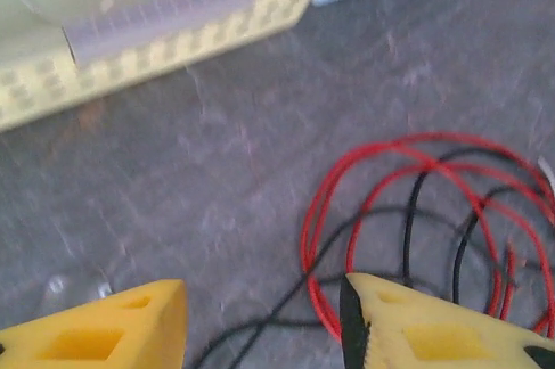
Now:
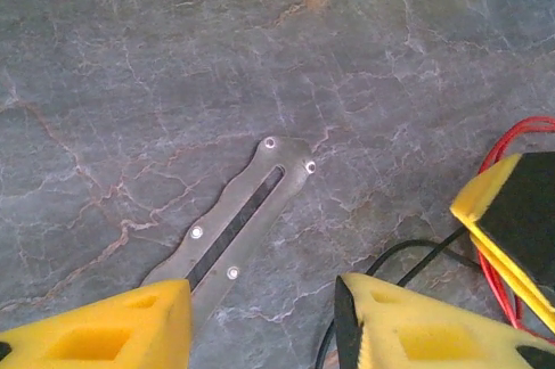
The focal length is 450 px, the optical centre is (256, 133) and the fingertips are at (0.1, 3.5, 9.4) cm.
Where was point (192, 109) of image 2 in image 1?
out of view
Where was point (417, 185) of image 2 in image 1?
[238, 265]
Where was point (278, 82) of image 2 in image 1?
[60, 216]
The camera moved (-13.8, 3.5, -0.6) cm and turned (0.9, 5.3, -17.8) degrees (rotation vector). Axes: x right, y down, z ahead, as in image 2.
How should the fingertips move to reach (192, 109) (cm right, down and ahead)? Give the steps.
Match in image 1: out of view, so can't triangulate
Estimated depth ~ 20.0 cm
Right of the camera = (x - centre x) * depth / focal length = (192 - 256) * 20.0 / 450 = -2.8 cm
Down from the camera = (y - centre y) * depth / focal length = (109 - 133) * 20.0 / 450 = -1.1 cm
Offset = (right, down, depth) - fingertips = (-2.8, -1.1, 20.0) - (0.1, 3.5, 9.4) = (-2.9, -4.6, 10.6) cm
If I closed now, would that point be between the fingertips? no
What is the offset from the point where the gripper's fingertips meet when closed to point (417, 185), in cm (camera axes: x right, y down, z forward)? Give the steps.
Match in image 1: (238, 265)
Lens distortion: small
Without the rotation = (238, 265) rotated by (-0.9, -5.3, 17.8) degrees = (155, 256)
Shift in x = 155 - 417 = -262 px
Pixels from centre = 155 - 256 = -101 px
Depth = (focal length * move right - pixels from centre * move ahead) / shift = (450 * (-13.8) - (-101) * (-0.6)) / (-262) = (-6210 - 60.6) / (-262) = -6270.6 / (-262) = 23.9 cm
Right of the camera = (x - centre x) * depth / focal length = (417 - 256) * 23.9 / 450 = 8.6 cm
Down from the camera = (y - centre y) * depth / focal length = (185 - 133) * 23.9 / 450 = 2.8 cm
Offset = (right, down, depth) - fingertips = (8.6, 2.8, 23.9) - (0.1, 3.5, 9.4) = (8.5, -0.7, 14.5) cm
If I closed now, would that point be between the fingertips? no
